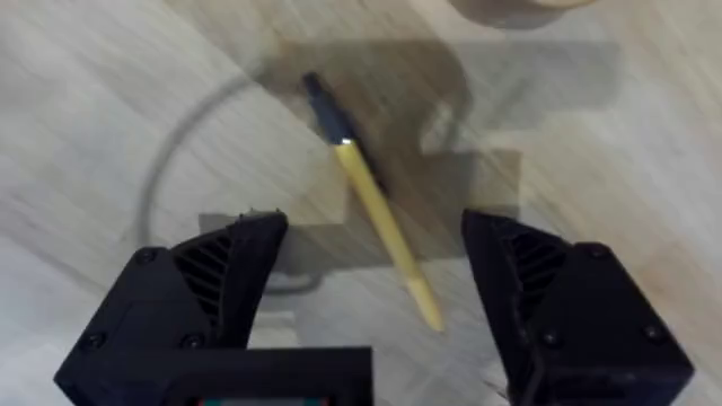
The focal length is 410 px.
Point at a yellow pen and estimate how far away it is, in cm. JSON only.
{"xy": [378, 227], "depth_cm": 19.2}
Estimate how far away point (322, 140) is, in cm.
18.5
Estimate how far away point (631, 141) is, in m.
0.193
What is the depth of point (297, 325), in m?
0.213
